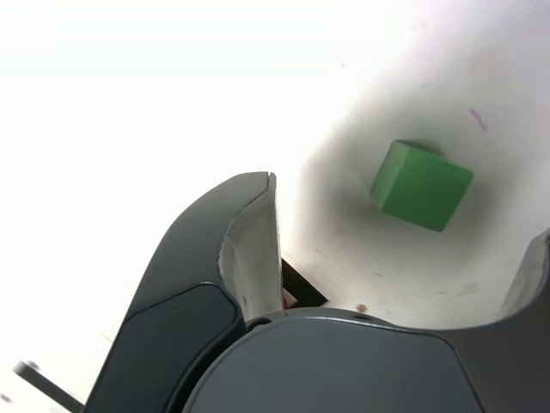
(1) What's the z-distance of pixel (37, 268) from the camera?
Solution: The range from the camera to pixel (37, 268) is 289mm.
(2) Looking at this photo, what's the depth of pixel (37, 391)?
Solution: The photo places pixel (37, 391) at a depth of 339mm.
(3) Pixel (380, 173) — depth?
Solution: The range from the camera to pixel (380, 173) is 223mm.
(4) State how much farther from the camera pixel (115, 304) is than pixel (296, 159).
Solution: The difference in camera distance, pixel (115, 304) minus pixel (296, 159), is 59mm.
(5) Tell me the distance from the viewpoint to pixel (90, 177).
Solution: Pixel (90, 177) sits 255mm from the camera.
(6) Camera-to-pixel (225, 115) range?
Solution: From the lens, pixel (225, 115) is about 229mm away.
